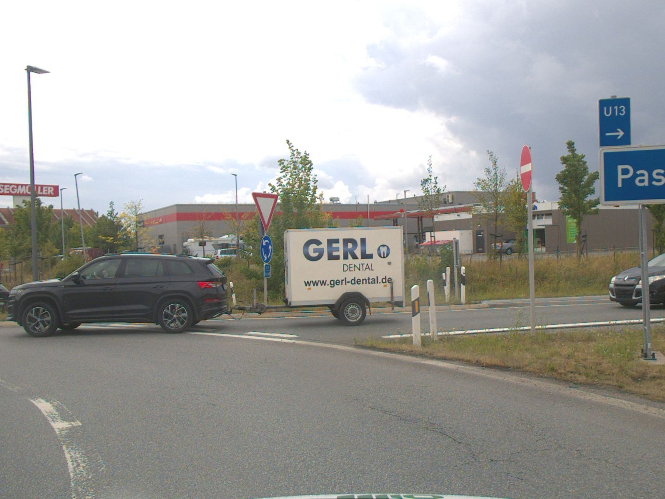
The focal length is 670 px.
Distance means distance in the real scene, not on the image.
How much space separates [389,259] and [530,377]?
7.16 metres

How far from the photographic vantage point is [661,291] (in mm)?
15953

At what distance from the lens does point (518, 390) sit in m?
7.39

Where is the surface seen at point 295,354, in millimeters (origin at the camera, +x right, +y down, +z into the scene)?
(-569, 1547, 10404)

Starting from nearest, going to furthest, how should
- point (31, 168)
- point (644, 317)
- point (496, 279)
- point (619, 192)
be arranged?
point (619, 192) < point (644, 317) < point (31, 168) < point (496, 279)

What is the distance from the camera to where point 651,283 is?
626 inches

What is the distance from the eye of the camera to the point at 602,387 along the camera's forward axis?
7.24 meters

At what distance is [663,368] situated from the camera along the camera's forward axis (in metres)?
8.24

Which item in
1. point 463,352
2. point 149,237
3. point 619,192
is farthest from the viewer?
point 149,237

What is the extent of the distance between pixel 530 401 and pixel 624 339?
15.6ft

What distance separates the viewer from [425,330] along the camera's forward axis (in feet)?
42.6

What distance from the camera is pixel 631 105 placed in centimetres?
898

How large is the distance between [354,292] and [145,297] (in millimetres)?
4468

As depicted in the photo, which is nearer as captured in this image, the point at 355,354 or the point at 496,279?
the point at 355,354

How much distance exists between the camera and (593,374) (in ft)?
26.5

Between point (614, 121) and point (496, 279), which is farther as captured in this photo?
point (496, 279)

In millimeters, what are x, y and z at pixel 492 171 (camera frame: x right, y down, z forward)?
(8601, -4013, 35816)

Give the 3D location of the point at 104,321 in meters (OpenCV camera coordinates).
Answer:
(-4.82, 1.46, 14.40)

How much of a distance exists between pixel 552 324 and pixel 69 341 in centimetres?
945

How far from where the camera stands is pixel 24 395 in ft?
24.8

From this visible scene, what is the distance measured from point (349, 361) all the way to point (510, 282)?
21.7 metres

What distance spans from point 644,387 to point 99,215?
7290 cm

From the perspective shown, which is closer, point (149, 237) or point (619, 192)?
point (619, 192)
